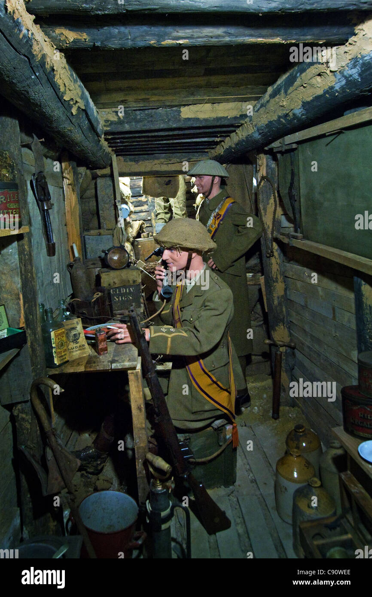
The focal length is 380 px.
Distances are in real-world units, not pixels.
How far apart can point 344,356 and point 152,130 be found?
2962 millimetres

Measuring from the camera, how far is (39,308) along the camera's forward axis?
275 centimetres

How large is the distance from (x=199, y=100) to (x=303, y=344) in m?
2.82

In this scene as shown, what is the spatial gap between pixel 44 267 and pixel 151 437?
176 centimetres

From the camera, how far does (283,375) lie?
4832mm

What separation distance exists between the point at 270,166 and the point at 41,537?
14.0 feet

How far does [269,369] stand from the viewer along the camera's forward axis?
5.62m

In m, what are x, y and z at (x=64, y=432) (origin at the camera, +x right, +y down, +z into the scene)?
(-1.23, 1.35, 3.85)

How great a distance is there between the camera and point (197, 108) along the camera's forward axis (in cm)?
372

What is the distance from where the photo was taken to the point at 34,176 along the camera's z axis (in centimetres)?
312

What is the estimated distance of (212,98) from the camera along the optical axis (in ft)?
11.6

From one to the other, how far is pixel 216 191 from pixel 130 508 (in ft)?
11.5

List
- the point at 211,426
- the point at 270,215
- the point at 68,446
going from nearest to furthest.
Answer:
1. the point at 211,426
2. the point at 68,446
3. the point at 270,215

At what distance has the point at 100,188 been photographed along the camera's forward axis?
536 cm

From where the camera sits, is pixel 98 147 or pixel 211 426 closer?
pixel 211 426

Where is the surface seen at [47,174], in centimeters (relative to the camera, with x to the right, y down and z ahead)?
(-130, -117, 359)

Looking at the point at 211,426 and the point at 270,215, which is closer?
the point at 211,426

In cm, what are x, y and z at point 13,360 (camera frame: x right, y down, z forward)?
(-114, 41, 252)

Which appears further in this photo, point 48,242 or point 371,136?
point 48,242

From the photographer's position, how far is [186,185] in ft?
36.4

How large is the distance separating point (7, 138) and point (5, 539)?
2.47 m

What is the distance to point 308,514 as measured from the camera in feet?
8.89

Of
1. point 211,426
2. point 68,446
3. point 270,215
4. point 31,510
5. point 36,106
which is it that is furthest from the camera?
point 270,215
